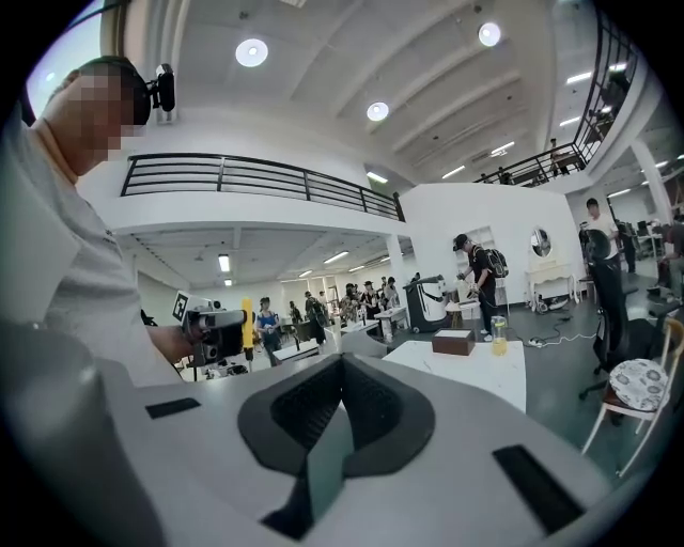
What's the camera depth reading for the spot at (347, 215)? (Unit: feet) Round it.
10
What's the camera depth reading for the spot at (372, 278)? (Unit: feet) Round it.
22
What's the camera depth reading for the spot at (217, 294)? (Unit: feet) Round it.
17
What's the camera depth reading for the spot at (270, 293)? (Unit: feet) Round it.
21
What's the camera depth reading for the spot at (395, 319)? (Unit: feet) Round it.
11
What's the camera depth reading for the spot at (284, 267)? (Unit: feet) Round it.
18
